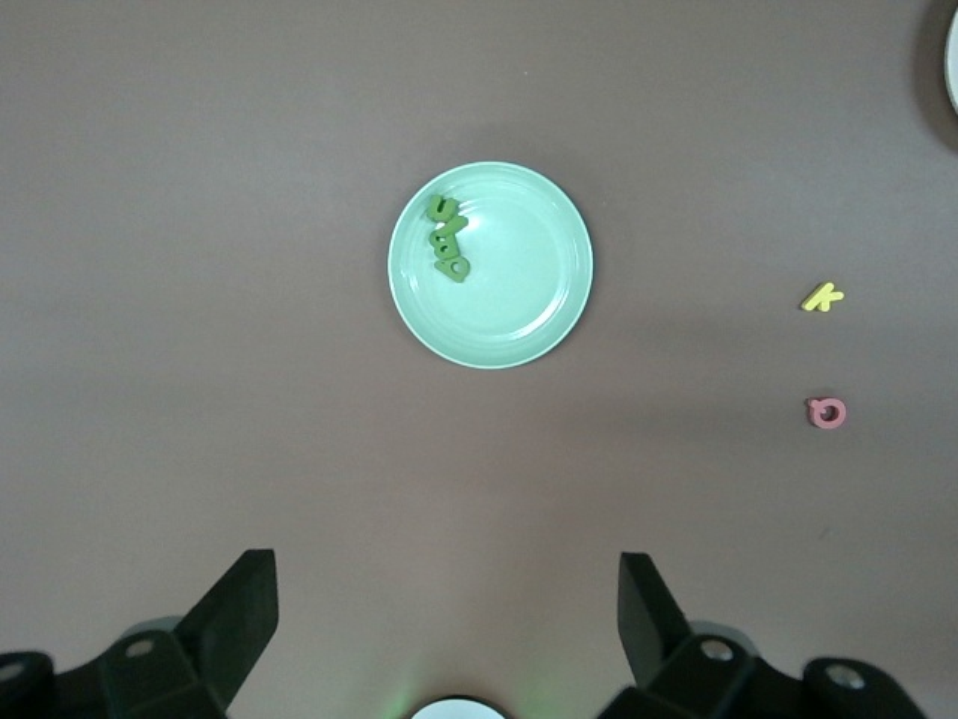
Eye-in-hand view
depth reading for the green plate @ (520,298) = 591mm
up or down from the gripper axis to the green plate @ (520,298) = up
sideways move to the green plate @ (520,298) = 46mm right
